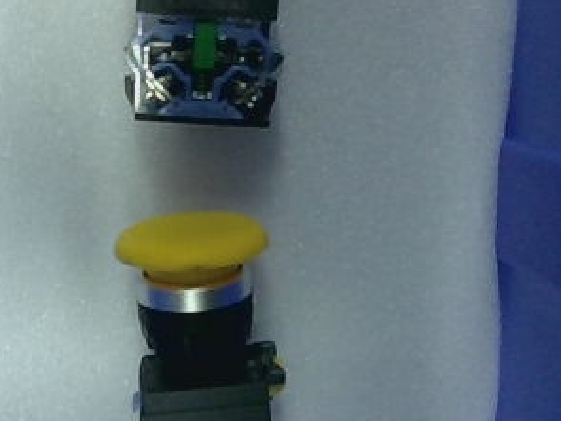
Q: Kindly provide the distance between pixel x=345, y=36 and pixel x=50, y=18. Answer in inches. Tell me briefly.
A: Measured in 3D, the distance from pixel x=345, y=36 to pixel x=50, y=18 is 3 inches.
Q: depth of pixel x=52, y=196
Answer in inches. Tell me briefly.
A: The range from the camera to pixel x=52, y=196 is 9 inches.
Q: Please verify whether the lens is less than 16 inches from pixel x=345, y=36. Answer yes or no.
A: yes
Q: Estimate the camera's range to pixel x=264, y=169. Answer in inches. Tell me briefly.
A: Measured from the camera, pixel x=264, y=169 is 9 inches away.
Q: Can you measure pixel x=264, y=169 to pixel x=31, y=359 (inches)? Tell me briefly.
A: The 3D distance between pixel x=264, y=169 and pixel x=31, y=359 comes to 3 inches.
Q: Depth of pixel x=31, y=359 from the viewer (inches)? Tell me briefly.
A: In this image, the depth of pixel x=31, y=359 is roughly 9 inches.
